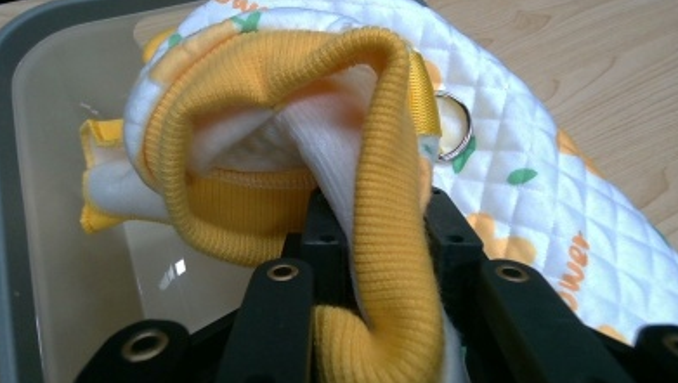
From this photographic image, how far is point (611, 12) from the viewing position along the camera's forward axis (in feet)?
1.10

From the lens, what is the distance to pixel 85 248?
164mm

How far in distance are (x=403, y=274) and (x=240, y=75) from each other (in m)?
0.05

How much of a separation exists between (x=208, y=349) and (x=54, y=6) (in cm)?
18.1

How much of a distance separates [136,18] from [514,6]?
30.3 centimetres

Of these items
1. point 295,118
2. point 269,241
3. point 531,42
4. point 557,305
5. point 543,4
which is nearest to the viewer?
point 557,305

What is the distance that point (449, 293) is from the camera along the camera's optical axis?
0.253 feet

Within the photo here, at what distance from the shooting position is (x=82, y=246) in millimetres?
161

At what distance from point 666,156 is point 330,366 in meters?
0.31

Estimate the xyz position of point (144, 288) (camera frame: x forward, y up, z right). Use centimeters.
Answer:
(19.5, -5.1, -10.1)

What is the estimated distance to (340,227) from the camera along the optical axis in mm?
83

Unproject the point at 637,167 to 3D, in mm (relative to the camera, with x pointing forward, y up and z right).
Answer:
(260, 17, 207)

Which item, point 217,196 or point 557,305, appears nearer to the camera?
point 557,305

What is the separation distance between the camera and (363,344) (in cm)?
6.7

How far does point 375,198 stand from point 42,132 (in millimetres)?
168

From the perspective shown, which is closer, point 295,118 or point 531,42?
point 295,118

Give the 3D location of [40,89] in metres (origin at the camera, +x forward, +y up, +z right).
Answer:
(0.171, 0.047, -0.137)

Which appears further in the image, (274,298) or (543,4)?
(543,4)

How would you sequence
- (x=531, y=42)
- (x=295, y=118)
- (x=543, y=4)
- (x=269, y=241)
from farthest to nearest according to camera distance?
(x=543, y=4), (x=531, y=42), (x=269, y=241), (x=295, y=118)

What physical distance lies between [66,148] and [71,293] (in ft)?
0.26

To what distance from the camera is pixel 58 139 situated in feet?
0.57

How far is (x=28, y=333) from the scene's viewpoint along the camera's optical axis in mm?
113

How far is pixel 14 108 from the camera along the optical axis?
0.15 meters
